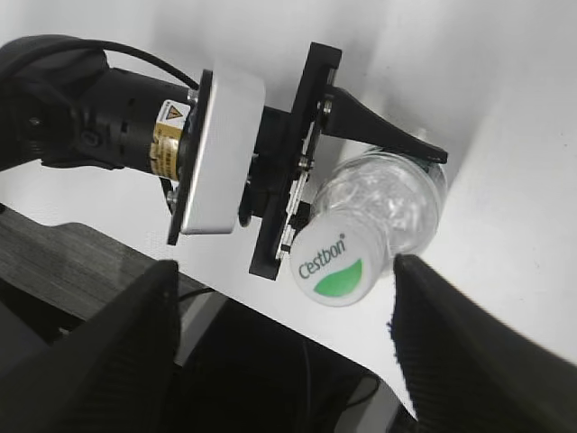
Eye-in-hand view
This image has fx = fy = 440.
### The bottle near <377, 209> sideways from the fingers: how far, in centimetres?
right by 4.1 centimetres

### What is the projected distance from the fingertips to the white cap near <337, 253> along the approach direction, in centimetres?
3.2 centimetres

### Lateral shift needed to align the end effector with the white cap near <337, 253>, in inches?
right by 0.7 inches

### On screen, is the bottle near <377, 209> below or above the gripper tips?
above

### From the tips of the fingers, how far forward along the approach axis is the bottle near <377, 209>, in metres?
0.073 metres

